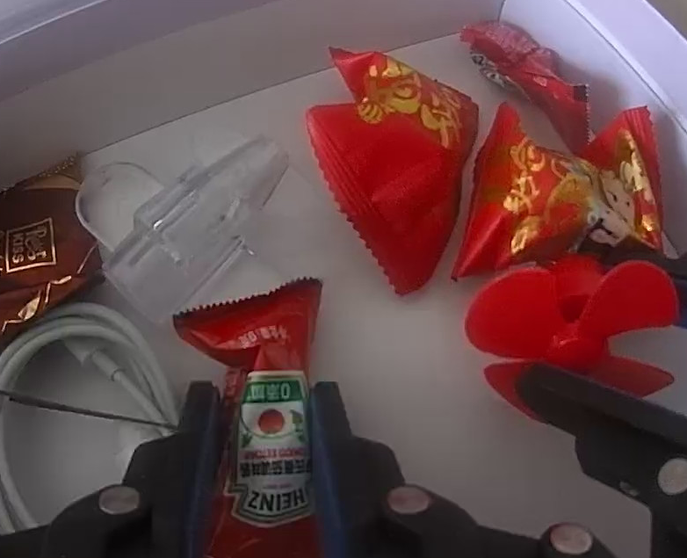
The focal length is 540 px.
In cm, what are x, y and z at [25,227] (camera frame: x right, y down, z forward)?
(-9.1, -1.4, 13.6)

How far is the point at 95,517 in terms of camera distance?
0.071 m

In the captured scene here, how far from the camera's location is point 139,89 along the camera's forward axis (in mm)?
147

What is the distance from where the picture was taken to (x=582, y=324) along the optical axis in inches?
4.24

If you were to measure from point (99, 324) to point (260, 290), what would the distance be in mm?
43

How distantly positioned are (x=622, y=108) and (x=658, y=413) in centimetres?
11.2

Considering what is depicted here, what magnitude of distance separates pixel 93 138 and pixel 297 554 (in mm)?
135

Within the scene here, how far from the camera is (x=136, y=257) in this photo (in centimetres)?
12.9

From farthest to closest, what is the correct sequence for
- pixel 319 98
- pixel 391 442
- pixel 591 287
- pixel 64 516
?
pixel 319 98 > pixel 391 442 > pixel 591 287 > pixel 64 516

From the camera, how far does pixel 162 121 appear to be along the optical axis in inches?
6.43

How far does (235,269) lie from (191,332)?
0.028m

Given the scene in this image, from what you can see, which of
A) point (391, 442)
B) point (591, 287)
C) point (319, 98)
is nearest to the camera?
point (591, 287)

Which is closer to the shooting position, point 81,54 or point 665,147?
point 81,54

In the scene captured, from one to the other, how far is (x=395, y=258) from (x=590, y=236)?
0.052 meters

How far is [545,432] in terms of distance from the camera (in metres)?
0.135

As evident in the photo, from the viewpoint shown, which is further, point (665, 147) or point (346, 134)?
point (665, 147)

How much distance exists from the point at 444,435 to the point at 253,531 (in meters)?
0.055

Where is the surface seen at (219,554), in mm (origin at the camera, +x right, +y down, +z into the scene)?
(-24, 59, 102)

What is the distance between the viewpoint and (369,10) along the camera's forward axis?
0.162 m

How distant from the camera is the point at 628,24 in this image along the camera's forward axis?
0.141 m

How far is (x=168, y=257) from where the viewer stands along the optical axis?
0.133 metres

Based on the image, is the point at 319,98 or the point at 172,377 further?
the point at 319,98

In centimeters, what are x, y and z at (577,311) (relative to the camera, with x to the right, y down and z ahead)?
(5.2, 0.8, 11.1)
